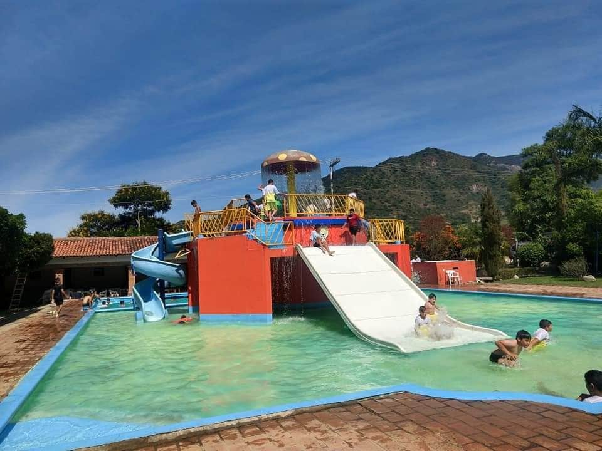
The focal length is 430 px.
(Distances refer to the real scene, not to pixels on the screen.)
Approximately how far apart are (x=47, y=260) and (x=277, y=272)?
13.7 meters

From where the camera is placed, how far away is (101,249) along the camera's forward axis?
26156 mm

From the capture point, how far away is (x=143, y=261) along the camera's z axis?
1564 cm

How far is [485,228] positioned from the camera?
82.9 feet

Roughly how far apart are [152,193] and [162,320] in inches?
1295

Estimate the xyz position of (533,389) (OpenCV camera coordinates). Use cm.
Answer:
(339, 240, 623)

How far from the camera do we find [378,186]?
218ft

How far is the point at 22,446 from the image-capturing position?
5.12m

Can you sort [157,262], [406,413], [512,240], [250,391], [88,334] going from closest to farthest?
[406,413], [250,391], [88,334], [157,262], [512,240]

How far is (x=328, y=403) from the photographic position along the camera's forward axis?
206 inches

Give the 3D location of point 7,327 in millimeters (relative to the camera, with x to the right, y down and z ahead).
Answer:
(-9553, 3334, 13867)

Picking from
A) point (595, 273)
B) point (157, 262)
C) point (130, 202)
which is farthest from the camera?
point (130, 202)

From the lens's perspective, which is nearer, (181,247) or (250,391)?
(250,391)

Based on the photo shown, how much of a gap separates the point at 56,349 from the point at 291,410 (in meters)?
7.27

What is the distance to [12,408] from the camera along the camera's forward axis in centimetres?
590

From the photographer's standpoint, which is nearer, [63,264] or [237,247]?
[237,247]

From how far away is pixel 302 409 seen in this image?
5.04 meters

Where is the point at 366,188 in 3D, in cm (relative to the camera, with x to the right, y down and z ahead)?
(1007, -574, 6556)

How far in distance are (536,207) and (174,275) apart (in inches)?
1175

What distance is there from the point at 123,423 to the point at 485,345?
22.8ft

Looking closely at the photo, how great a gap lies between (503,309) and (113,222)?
40.7m

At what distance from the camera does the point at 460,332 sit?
9758 millimetres

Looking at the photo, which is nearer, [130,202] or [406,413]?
[406,413]
